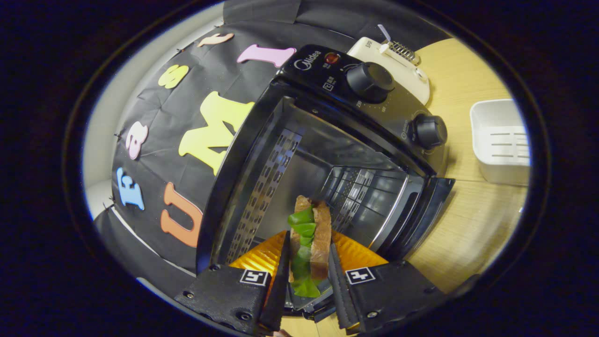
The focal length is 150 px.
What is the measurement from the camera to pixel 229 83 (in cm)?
50.9

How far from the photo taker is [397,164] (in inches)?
4.93

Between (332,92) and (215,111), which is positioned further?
(215,111)

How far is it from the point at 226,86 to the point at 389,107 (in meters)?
0.695

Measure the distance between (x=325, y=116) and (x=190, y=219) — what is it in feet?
2.333

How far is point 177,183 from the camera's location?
1.648 ft

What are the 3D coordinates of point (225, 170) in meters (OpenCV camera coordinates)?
(-0.048, -0.001, 0.087)

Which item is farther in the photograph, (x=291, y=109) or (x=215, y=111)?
(x=215, y=111)

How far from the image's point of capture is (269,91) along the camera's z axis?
0.084 meters

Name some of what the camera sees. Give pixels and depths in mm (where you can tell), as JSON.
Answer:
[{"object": "open oven", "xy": [327, 154]}, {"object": "sandwich", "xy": [310, 238], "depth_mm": 110}]

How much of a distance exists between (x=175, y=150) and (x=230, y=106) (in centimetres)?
34.7

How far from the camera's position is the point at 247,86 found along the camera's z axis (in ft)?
1.695

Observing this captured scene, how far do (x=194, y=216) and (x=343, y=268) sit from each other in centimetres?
67.0

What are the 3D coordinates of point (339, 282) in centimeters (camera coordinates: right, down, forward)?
(2.1, 7.0, 6.0)

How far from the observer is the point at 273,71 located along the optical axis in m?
0.513

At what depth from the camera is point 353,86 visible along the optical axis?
0.081 meters

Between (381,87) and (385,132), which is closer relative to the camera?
(381,87)

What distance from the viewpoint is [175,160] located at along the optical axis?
505 mm
